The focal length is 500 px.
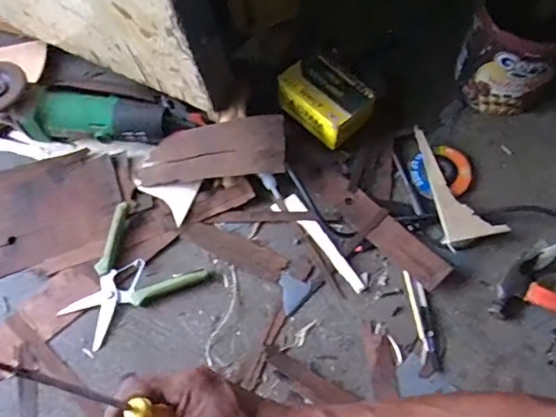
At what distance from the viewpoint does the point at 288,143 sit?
694 millimetres

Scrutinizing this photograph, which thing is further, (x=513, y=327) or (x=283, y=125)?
(x=283, y=125)

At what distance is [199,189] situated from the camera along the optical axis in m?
0.68

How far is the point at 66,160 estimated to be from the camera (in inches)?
28.56

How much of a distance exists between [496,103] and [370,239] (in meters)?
0.27

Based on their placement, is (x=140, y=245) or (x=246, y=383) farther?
(x=140, y=245)

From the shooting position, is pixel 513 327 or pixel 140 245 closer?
pixel 513 327

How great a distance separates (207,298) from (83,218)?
0.21 meters

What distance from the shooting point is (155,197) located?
683 millimetres

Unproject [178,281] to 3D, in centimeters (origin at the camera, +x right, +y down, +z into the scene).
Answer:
(-12.5, 9.2, 63.8)

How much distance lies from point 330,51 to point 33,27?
44.0 centimetres

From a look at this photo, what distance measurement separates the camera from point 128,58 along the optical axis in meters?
0.67

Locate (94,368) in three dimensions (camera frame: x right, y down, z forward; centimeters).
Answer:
(-21.9, 19.1, 60.7)

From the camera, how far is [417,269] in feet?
2.05

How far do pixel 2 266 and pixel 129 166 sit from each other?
207 millimetres

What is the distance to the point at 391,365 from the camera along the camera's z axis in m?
0.59

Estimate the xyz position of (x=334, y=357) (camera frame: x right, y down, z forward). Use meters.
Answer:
(0.067, 0.179, 0.599)

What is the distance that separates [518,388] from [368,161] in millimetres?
334

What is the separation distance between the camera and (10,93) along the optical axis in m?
0.68

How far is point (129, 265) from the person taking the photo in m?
0.65

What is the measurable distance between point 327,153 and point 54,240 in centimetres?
38.5
